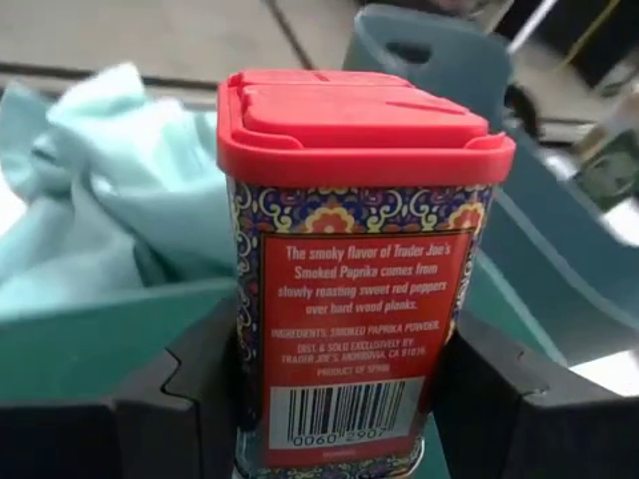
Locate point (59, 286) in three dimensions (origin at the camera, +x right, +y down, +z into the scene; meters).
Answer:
(-0.108, 0.020, 0.171)

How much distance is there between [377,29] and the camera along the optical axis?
344mm

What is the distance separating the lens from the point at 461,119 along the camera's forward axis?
69 millimetres

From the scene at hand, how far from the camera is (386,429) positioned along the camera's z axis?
0.085 metres

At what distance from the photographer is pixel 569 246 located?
36.3 centimetres

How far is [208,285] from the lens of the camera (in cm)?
17.6

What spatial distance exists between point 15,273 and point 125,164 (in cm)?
6.7

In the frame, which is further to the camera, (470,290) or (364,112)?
(470,290)

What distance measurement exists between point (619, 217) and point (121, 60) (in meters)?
1.820

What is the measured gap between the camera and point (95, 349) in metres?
0.167

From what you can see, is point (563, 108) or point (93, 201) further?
point (563, 108)

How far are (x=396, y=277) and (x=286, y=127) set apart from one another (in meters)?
0.030

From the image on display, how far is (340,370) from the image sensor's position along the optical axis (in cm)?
7.7

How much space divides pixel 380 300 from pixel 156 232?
0.407ft

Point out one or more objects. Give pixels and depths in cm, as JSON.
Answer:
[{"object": "red-lidded paprika tin", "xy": [357, 268], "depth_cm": 7.0}]

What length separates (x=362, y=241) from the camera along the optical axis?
2.68 inches

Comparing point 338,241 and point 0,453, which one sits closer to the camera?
point 0,453

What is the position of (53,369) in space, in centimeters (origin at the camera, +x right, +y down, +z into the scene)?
(-10.6, 5.2, 16.4)
